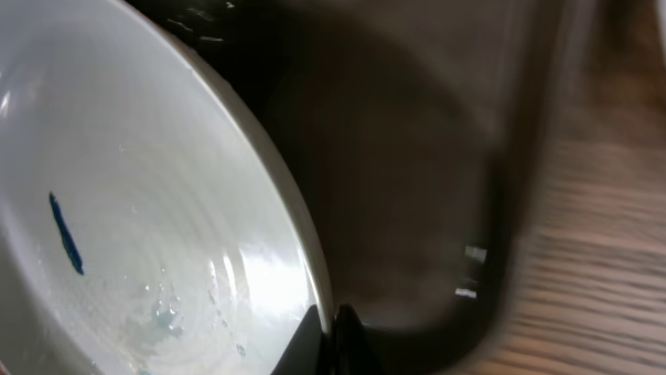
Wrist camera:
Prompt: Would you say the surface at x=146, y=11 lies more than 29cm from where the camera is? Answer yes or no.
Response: no

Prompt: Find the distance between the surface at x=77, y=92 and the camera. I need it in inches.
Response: ~5.0in

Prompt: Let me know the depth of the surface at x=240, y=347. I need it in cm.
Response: ~12.5cm

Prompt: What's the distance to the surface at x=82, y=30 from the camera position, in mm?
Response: ~114mm

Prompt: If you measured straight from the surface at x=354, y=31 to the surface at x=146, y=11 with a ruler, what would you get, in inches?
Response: ~3.2in

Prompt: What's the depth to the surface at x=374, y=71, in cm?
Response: ~11.8cm

